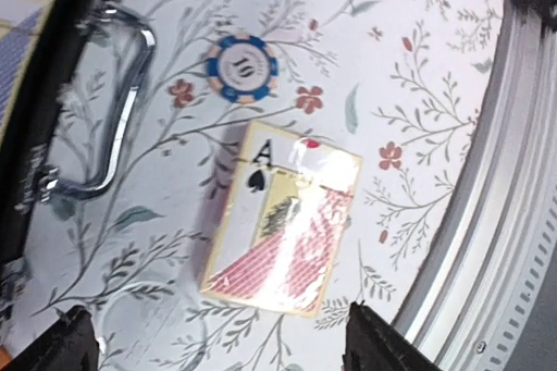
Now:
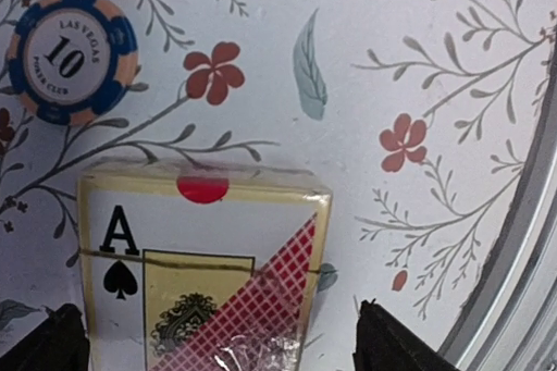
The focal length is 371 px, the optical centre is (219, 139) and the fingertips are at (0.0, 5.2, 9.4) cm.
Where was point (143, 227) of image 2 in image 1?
[278, 153]
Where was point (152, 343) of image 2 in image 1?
[262, 226]
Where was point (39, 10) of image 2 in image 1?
[234, 39]
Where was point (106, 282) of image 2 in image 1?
[249, 180]
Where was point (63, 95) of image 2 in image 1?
[238, 85]
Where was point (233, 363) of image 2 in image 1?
[302, 250]
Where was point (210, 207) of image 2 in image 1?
[313, 151]
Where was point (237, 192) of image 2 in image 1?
[324, 146]
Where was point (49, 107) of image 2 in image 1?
[228, 88]
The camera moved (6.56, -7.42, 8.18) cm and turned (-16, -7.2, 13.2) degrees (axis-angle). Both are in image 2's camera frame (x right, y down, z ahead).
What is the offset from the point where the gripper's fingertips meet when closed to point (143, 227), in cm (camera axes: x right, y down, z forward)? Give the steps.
Match in image 1: (278, 153)
Lens distortion: small
With the camera's turn undone = (278, 153) rotated by (16, 7.2, -13.2) degrees = (319, 27)
Shift in y = 27 - 227 = -200 px
Pixels from centre = 27 - 139 = -112 px
Depth = (focal length × move down - pixels from centre × move ahead) / shift = (371 × (-7.42) - (-112) × 8.18) / (-200) = (-2752.82 - (-916.16)) / (-200) = -1836.66 / (-200) = 9.2 cm
Right of the camera ≈ -2.0 cm
Down from the camera ≈ 2.3 cm
Offset = (right, down, depth) - fingertips = (-2.0, 2.3, 9.2) - (0.0, 5.2, 9.4) = (-2.0, -2.9, -0.2) cm
Between the fingers? no
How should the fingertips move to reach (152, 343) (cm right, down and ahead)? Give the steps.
Match in image 1: (262, 226)
Lens distortion: too large to triangulate
Estimated depth ≈ 9.4 cm
Right of the camera ≈ -1.9 cm
Down from the camera ≈ 5.9 cm
Offset = (right, down, depth) - fingertips = (-1.9, 5.9, 9.4) - (0.0, 5.2, 9.4) = (-1.9, 0.7, 0.0) cm
Between the fingers? yes
